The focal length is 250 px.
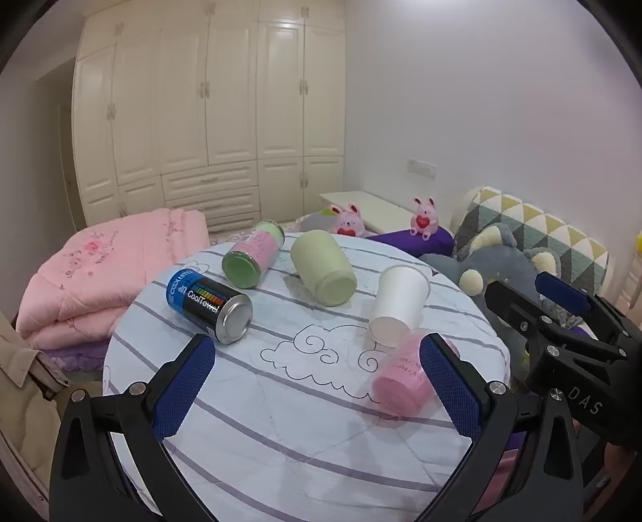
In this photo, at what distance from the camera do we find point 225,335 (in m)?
0.258

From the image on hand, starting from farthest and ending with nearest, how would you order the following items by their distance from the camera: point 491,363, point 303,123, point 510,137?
point 303,123
point 510,137
point 491,363

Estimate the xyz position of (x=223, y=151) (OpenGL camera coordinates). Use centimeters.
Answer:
(-71.3, 87.7, -169.2)

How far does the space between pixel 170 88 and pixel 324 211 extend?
1.523 m

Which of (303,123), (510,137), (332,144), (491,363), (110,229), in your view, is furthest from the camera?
(332,144)

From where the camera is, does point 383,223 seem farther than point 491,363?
Yes

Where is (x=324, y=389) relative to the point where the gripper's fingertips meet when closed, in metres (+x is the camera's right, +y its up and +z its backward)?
(0.009, -0.091, -0.097)

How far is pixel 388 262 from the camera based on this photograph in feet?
1.461

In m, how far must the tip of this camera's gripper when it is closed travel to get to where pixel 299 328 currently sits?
0.182

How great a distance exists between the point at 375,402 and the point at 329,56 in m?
2.361

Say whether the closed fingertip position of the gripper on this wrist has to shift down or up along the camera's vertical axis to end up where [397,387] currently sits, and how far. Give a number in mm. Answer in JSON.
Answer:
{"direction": "down", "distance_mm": 67}

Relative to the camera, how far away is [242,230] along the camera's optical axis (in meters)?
2.041

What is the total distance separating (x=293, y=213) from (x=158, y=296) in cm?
189.4

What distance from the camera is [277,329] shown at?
0.303 m

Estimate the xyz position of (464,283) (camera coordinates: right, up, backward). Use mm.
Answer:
(495, -64, -718)

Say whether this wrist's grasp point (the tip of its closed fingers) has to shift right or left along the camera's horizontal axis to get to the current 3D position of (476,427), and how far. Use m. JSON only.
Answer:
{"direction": "right", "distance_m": 0.050}

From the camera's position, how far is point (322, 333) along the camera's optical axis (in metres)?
0.299

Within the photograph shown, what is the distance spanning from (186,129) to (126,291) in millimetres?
1439

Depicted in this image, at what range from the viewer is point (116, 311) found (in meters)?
0.626

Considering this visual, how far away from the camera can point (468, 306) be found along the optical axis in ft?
1.091

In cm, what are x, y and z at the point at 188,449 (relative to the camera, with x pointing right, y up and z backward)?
(-11.3, -16.5, -15.2)

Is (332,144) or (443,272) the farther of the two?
(332,144)

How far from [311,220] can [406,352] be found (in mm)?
1335

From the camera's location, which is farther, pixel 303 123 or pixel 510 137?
pixel 303 123

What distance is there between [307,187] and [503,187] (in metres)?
1.600

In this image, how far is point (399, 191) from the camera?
156.6cm

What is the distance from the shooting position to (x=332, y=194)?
6.028ft
